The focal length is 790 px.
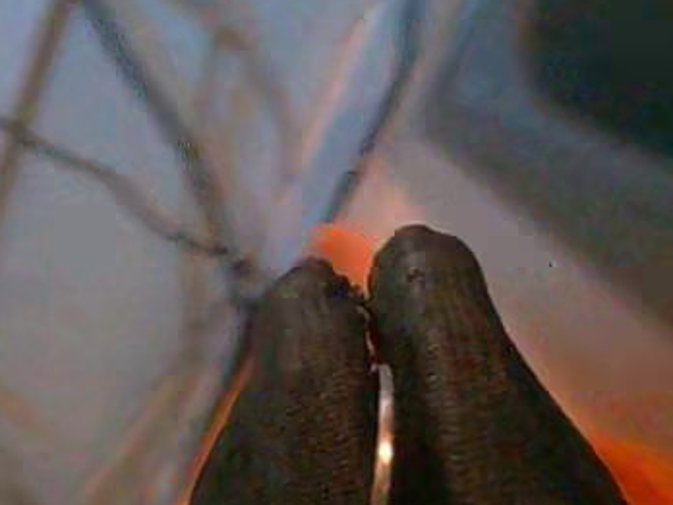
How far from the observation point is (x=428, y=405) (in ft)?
0.22

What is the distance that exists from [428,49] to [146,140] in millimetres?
170

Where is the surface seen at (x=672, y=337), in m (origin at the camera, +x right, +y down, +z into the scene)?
(0.082, 0.021, 0.195)

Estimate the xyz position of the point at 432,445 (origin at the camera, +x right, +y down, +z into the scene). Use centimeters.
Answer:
(0.8, 1.6, 6.5)

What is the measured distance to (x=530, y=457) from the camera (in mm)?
62

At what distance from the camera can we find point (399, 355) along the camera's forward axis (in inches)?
2.95

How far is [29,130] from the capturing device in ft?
1.43

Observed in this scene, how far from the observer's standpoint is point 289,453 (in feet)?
0.21

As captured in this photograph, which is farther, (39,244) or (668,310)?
(39,244)

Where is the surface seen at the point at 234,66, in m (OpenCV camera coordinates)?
(-0.060, -0.108, 0.456)

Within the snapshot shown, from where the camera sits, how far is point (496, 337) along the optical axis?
0.07 m

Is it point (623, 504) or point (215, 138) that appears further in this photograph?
point (215, 138)

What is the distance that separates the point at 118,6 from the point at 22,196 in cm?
12.3

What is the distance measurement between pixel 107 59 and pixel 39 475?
0.28 m

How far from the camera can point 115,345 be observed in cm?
49.7

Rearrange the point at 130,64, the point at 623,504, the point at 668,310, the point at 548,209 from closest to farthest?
the point at 623,504 < the point at 668,310 < the point at 548,209 < the point at 130,64

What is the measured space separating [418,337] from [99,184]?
41.5 cm

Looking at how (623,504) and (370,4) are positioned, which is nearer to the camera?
(623,504)

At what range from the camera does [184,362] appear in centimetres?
50.7

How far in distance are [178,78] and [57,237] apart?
12.0cm

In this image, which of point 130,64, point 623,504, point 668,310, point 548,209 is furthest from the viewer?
point 130,64

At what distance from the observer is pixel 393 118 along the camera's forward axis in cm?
45.6
